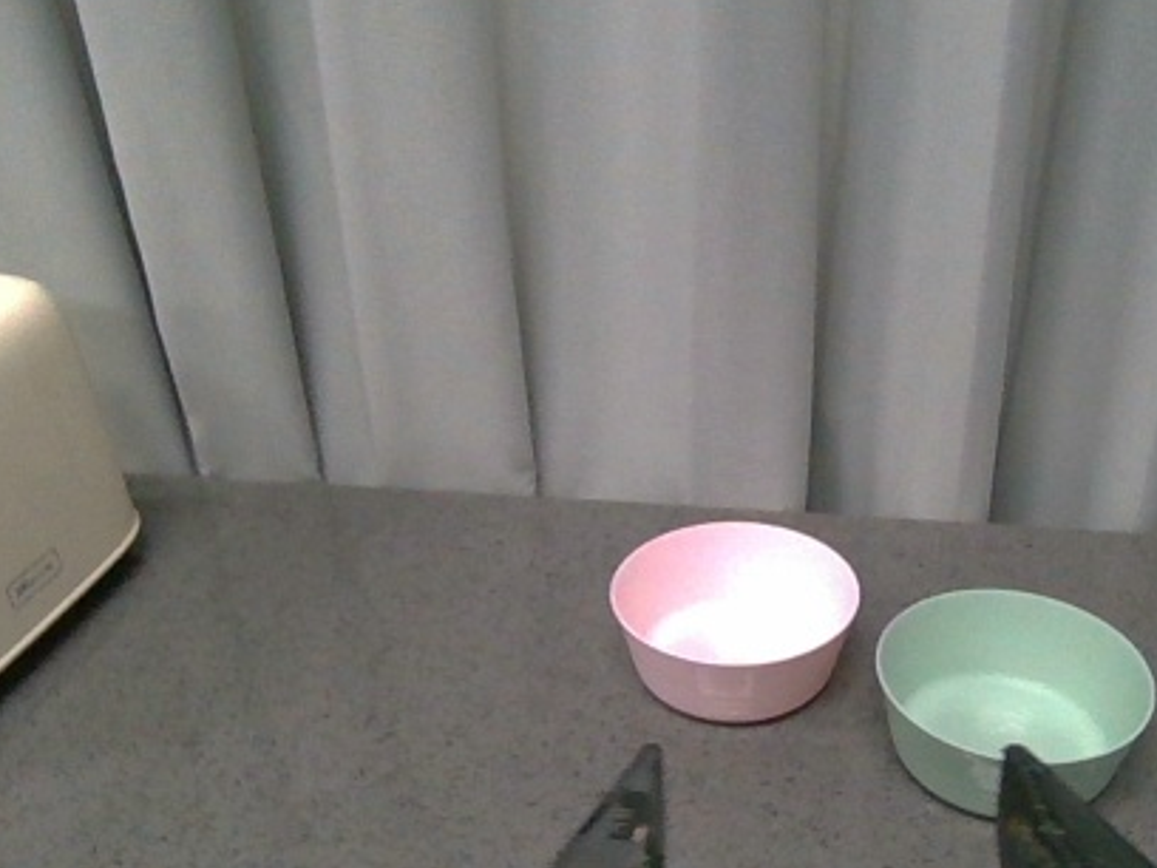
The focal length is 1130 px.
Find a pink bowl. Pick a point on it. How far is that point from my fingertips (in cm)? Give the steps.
Where the fingertips would meet: pixel (805, 775), depth: about 10.0 cm
Pink bowl: pixel (730, 608), depth: about 59.6 cm
Forward = object depth - fingertip depth = 59.6 - 10.0 = 49.6 cm
Right of the fingertips: about -0.1 cm
Down from the fingertips: about 2.3 cm
Distance = sqrt(forward^2 + right^2 + down^2) = sqrt(49.6^2 + (-0.1)^2 + 2.3^2) = 49.7 cm
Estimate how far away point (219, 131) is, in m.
0.607
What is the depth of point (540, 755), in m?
0.509
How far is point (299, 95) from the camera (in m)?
0.614
